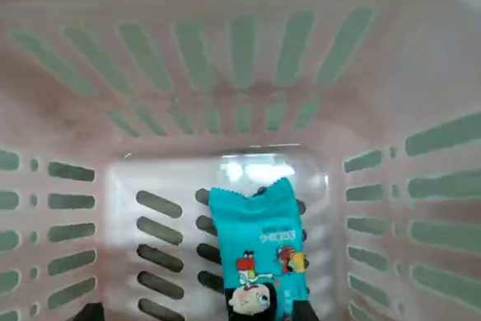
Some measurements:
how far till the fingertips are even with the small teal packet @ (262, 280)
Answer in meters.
0.019m or so.

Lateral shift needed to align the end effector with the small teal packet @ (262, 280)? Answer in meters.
0.032m to the right or so.

